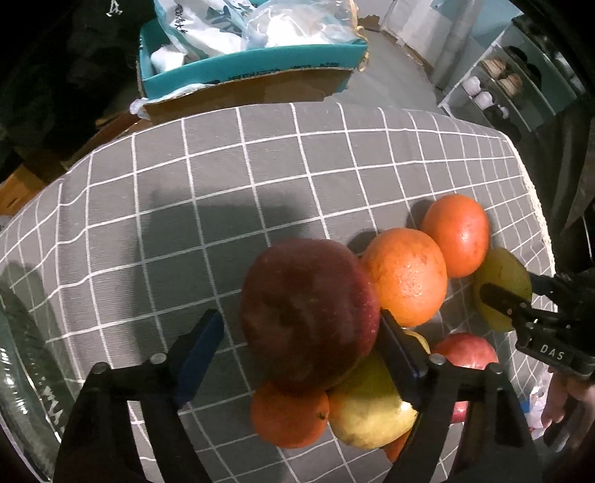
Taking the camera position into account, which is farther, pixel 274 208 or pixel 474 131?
pixel 474 131

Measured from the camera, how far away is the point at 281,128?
0.148 m

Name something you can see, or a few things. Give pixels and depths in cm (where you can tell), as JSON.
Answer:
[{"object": "grey checked tablecloth", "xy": [223, 193], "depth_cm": 14.0}, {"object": "glass bowl", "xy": [22, 372]}, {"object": "yellow pear", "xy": [368, 405], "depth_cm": 8.9}, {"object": "dark red apple", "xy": [305, 312], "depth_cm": 8.2}]

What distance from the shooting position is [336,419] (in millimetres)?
97

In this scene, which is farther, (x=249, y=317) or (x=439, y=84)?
(x=439, y=84)

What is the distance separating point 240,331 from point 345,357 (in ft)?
0.233

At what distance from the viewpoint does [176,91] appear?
207mm

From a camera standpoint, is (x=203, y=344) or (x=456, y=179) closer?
(x=203, y=344)

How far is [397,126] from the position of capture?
17.0 centimetres

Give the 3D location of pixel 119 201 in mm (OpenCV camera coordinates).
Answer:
(-118, -33, 116)

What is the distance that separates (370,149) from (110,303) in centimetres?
21.9

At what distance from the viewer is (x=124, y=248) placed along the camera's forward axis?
11.3 centimetres

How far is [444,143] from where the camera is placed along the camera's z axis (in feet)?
0.617

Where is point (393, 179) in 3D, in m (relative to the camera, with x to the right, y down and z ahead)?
(0.082, -0.060, 0.174)

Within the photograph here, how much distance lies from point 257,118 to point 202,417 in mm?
205

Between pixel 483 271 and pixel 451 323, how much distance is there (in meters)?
0.056

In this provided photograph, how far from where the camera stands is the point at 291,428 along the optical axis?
87 mm

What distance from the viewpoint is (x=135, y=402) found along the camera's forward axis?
0.296ft
